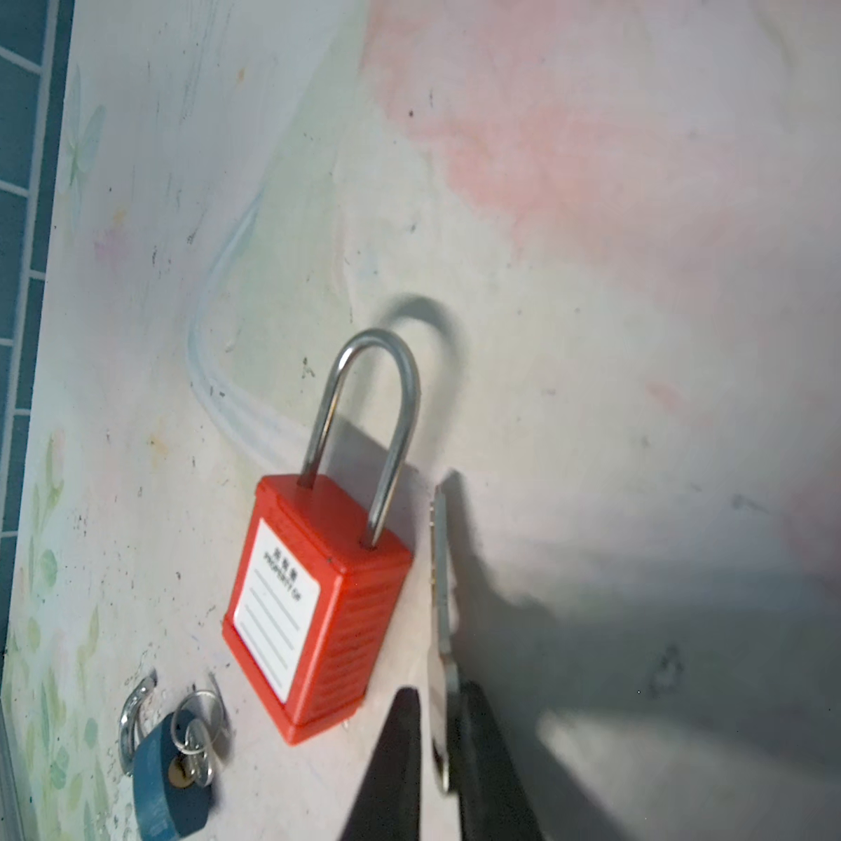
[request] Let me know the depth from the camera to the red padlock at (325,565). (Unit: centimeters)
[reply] 9.8 cm
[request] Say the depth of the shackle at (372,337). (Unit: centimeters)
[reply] 10.7 cm
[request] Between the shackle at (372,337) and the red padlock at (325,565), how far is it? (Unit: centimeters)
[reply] 4.8 cm
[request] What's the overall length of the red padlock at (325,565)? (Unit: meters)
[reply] 0.088 m
